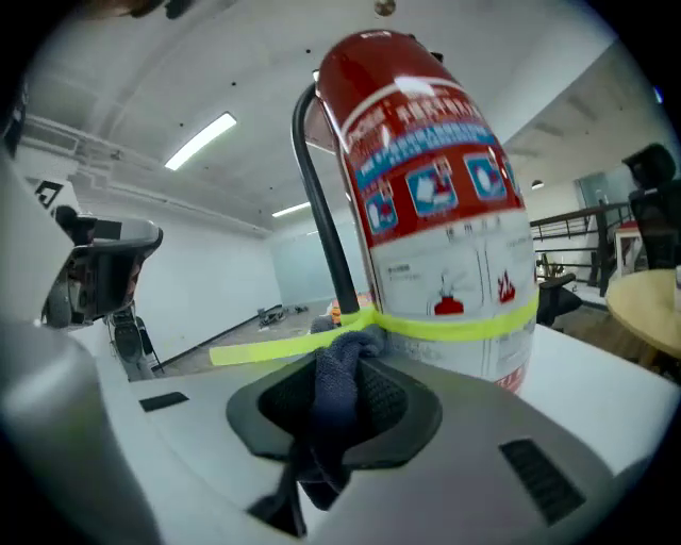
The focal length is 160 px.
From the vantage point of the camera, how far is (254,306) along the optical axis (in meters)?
4.485

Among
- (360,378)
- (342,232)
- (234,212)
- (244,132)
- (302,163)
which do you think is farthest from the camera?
(342,232)

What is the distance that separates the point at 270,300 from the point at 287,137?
4685mm

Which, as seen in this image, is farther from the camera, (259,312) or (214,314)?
(259,312)

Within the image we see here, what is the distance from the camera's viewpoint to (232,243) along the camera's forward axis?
13.447 ft

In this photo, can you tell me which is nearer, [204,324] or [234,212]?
[204,324]

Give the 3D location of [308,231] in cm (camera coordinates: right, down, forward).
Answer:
(-100.6, -129.7, 521.5)

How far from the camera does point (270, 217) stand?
5489 millimetres

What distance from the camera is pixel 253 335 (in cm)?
297.8

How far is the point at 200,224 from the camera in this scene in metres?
3.087

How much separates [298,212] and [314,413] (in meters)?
5.793

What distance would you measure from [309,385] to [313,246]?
5.208 meters

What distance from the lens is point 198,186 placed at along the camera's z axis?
268.8 cm

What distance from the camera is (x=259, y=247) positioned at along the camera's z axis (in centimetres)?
517.3

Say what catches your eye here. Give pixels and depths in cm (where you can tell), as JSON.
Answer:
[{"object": "upright fire extinguisher", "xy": [438, 218]}, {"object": "cloth", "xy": [333, 395], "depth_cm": 7.9}]

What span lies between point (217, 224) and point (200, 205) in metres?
0.846

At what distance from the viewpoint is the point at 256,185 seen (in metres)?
3.910

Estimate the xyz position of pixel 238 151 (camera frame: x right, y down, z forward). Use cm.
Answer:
(-205.9, -246.4, 256.9)
